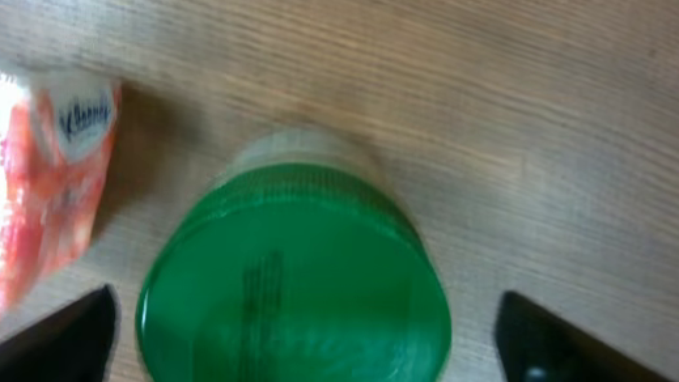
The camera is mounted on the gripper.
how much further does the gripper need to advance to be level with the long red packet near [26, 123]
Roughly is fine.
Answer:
Approx. 3 cm.
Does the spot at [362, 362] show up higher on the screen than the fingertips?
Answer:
No.
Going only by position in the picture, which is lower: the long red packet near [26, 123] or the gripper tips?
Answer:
The gripper tips.
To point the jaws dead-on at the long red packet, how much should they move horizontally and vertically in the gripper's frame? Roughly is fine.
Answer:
Left: 7 cm, up: 3 cm.
